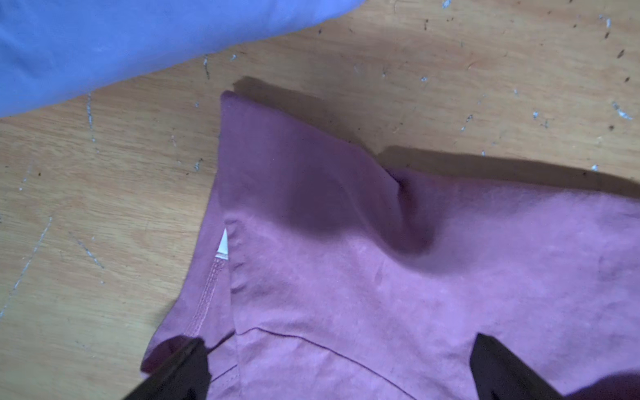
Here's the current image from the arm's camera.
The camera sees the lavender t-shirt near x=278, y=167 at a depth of 16.0 cm.
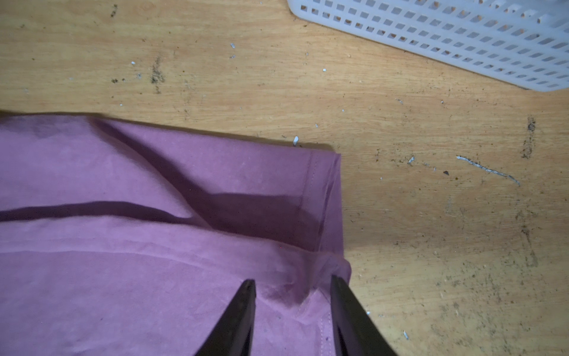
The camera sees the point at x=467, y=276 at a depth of 17.6 cm.
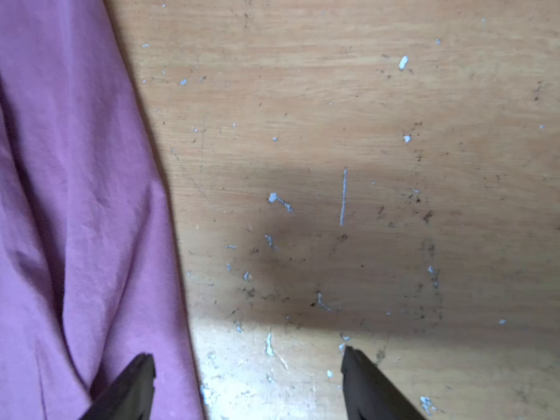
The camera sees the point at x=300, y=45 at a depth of 17.8 cm.
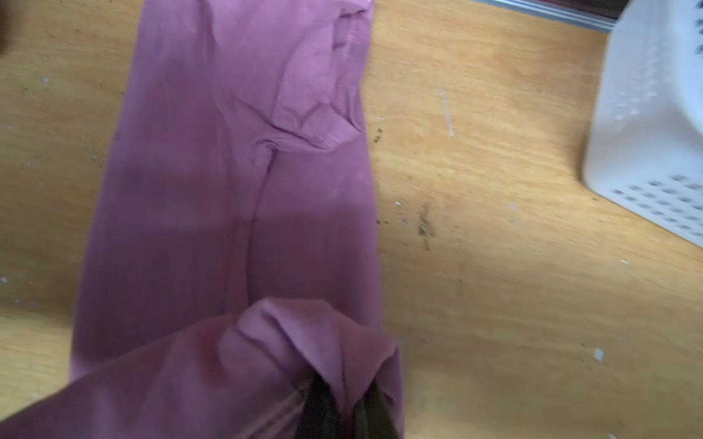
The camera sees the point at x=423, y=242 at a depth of 22.1 cm.
